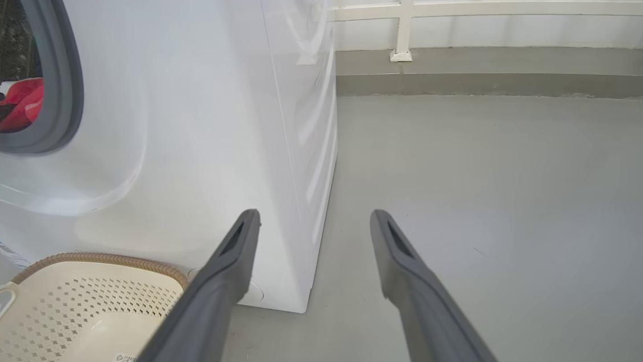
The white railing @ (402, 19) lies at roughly 0.83 metres from the camera.
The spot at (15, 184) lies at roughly 0.31 metres from the camera.
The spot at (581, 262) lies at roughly 0.45 metres from the camera.
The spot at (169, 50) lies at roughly 0.15 metres from the camera.
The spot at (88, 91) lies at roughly 0.20 metres from the camera.
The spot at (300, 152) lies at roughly 0.31 metres from the camera.
